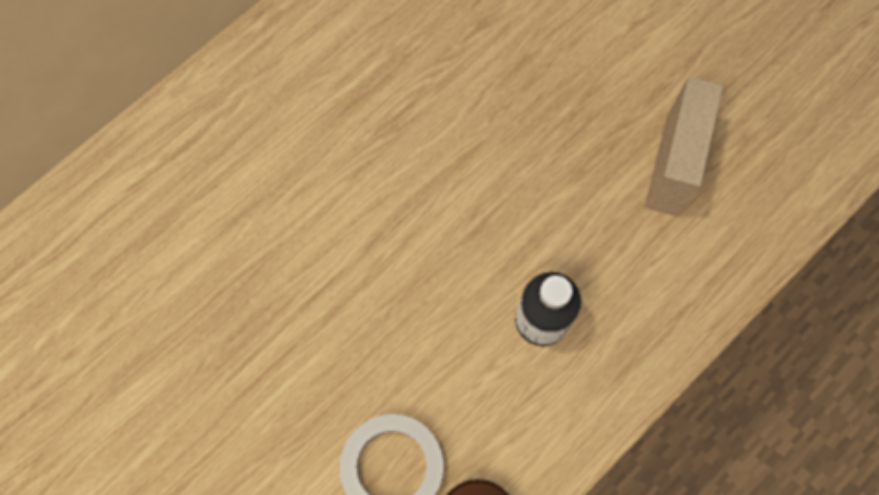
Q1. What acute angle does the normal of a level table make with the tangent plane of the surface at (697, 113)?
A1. about 90 deg

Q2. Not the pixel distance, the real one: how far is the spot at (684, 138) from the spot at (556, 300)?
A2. about 25 cm

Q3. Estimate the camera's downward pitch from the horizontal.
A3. about 72 deg

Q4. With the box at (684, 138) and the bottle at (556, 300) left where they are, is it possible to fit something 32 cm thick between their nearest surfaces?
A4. nope

